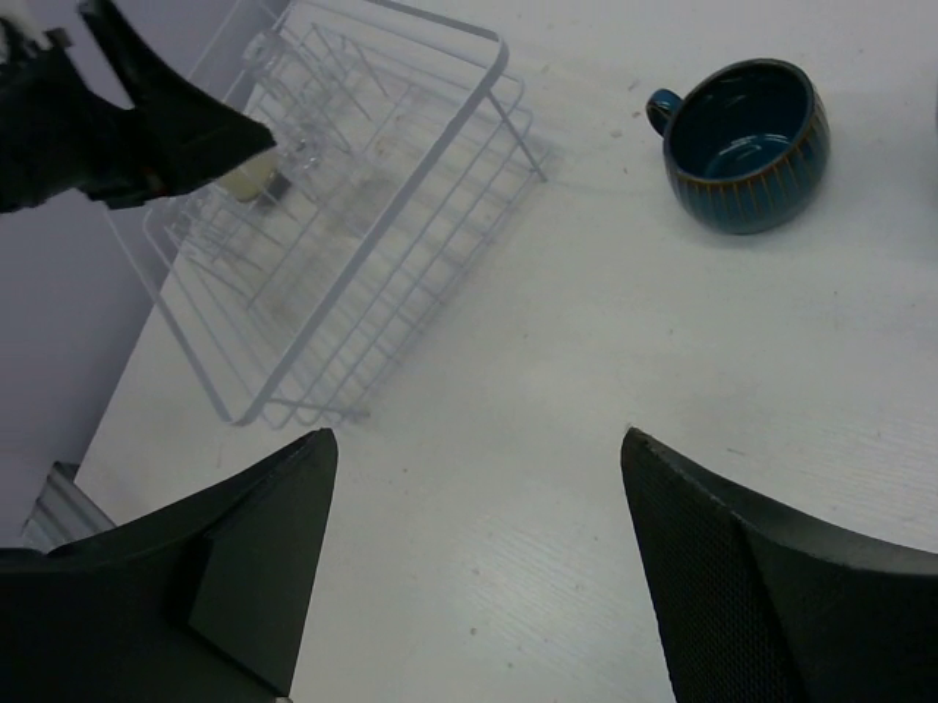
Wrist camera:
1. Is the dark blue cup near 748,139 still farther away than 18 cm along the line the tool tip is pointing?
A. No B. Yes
B
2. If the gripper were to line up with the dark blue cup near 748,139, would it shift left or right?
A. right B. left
A
